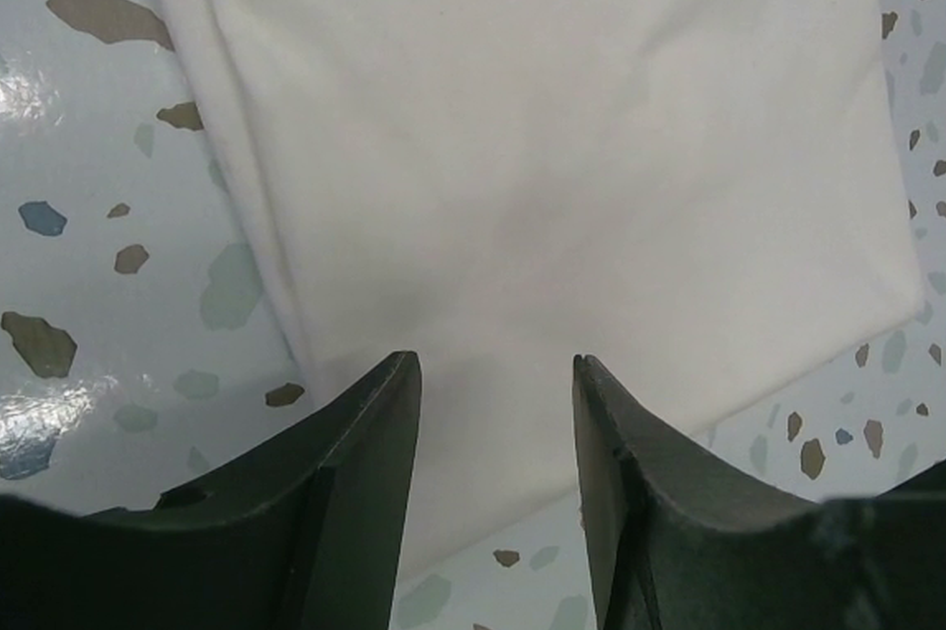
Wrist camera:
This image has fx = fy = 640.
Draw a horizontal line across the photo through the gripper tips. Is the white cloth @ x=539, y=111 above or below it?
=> Above.
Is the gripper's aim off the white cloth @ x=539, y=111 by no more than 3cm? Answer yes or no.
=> Yes.
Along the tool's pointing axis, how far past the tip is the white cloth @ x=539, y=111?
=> Around 9.3cm.
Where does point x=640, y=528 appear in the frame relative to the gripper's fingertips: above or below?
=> Below.
